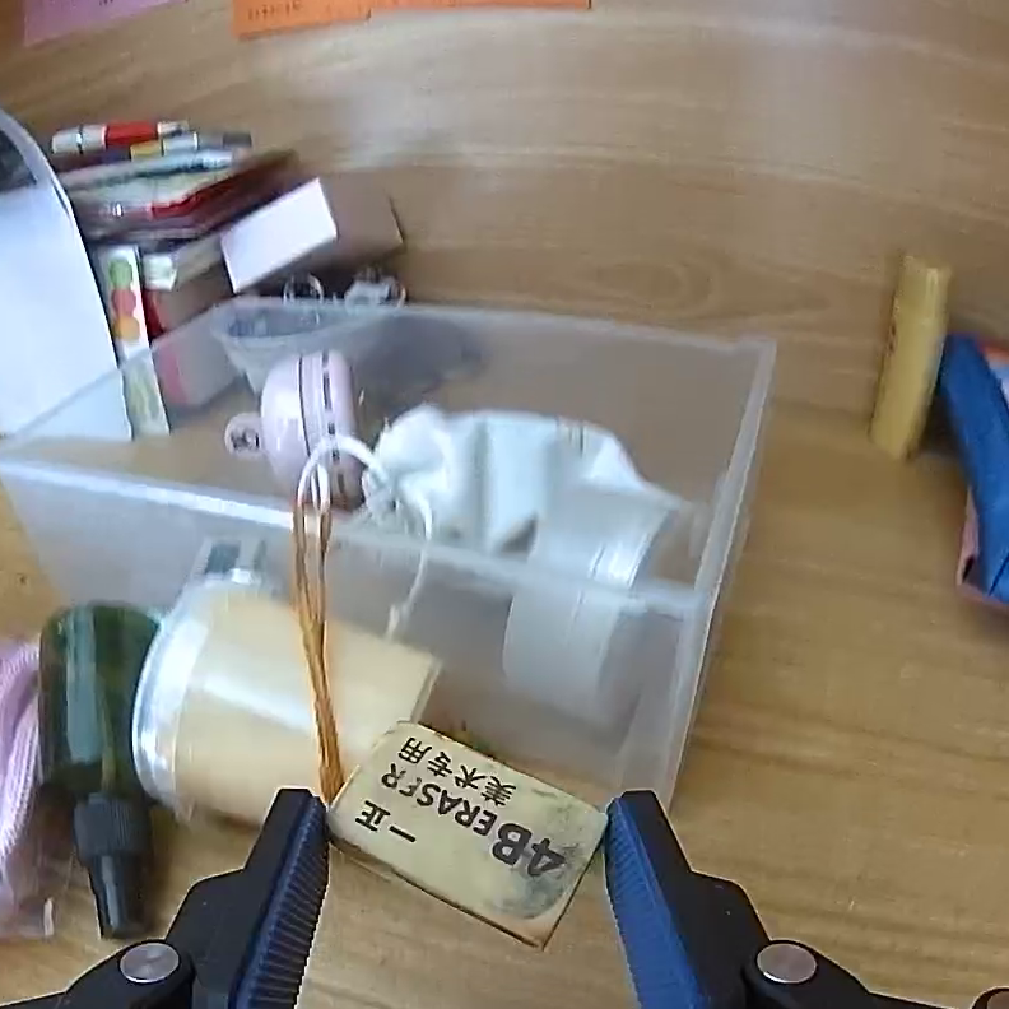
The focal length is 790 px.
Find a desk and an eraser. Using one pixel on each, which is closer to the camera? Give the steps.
Desk: at (920, 794), depth ≈ 20.5 cm
Eraser: at (474, 845), depth ≈ 11.5 cm
Compare the depths: 11.5 < 20.5
Closer to the camera: eraser
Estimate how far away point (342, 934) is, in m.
0.189
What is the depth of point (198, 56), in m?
0.369
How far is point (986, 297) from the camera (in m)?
0.315
